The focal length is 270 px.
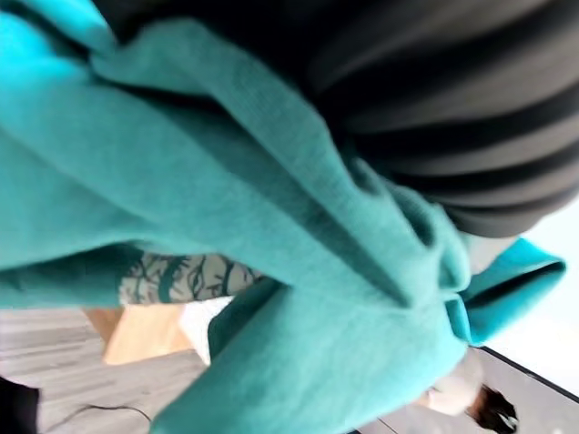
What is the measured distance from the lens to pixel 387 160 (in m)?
0.069

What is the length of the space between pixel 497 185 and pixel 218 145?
0.068 meters

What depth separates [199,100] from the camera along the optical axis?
0.065m

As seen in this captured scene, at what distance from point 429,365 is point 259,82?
0.102 meters

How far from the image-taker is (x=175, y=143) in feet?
0.208

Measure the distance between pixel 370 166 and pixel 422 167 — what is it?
0.013 metres

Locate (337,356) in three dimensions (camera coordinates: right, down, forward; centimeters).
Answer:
(1.5, 4.4, 8.5)

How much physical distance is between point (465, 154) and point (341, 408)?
8.8 cm

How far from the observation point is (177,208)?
0.069 metres

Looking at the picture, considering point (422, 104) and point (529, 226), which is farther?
point (529, 226)

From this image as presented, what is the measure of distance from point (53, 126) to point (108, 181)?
1.7cm

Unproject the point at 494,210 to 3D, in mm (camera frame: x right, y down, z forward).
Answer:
(57, -2, 75)

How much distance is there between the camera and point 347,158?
0.067 metres

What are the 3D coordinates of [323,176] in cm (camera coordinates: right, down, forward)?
(0.8, -0.9, 6.1)

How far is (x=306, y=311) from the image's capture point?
0.257 feet

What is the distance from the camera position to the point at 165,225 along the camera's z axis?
7.3cm

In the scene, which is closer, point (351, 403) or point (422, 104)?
point (422, 104)

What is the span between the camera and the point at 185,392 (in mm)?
87

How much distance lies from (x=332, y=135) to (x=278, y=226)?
0.026 meters

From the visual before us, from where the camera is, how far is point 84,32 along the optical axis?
0.067 m
